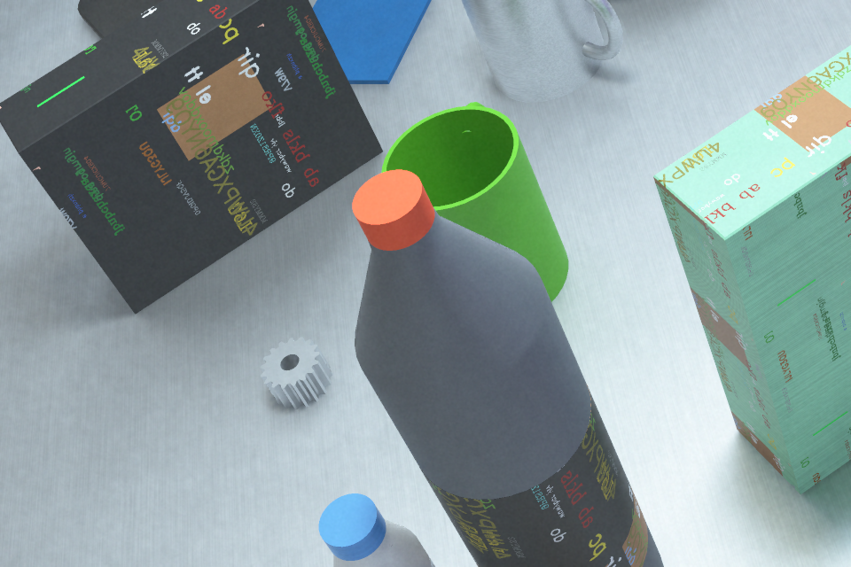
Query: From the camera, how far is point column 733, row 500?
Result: 0.866 m.
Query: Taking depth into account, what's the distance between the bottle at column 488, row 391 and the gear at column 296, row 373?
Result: 0.350 m.
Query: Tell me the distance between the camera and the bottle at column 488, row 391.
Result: 0.672 m.
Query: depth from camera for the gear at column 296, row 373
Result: 1.005 m.
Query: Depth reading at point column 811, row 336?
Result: 0.779 m.
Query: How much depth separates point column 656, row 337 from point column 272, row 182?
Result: 0.162 m.
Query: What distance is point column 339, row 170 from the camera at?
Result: 1.141 m.
